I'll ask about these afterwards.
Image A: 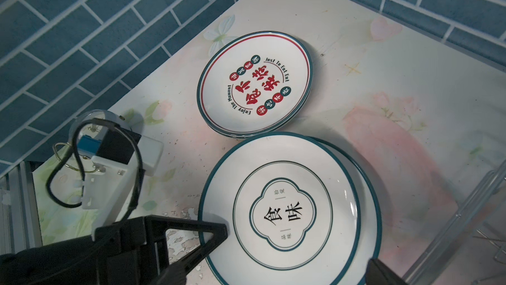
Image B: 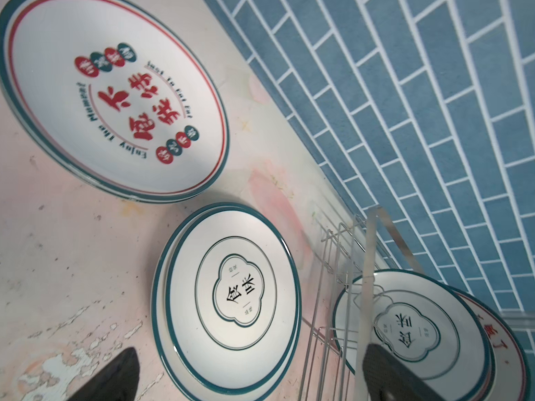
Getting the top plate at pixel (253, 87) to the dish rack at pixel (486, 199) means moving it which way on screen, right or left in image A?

Right.

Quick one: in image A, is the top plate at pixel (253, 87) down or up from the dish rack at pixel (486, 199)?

Up.

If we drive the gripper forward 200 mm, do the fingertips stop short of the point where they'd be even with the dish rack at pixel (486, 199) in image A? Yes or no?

No.

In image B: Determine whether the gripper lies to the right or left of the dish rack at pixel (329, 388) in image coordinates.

Left.

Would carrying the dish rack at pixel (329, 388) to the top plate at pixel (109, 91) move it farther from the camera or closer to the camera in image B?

Closer.

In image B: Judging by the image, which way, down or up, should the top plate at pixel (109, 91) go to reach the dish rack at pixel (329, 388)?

Down.

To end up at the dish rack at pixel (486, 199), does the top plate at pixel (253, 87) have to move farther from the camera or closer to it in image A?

Closer.

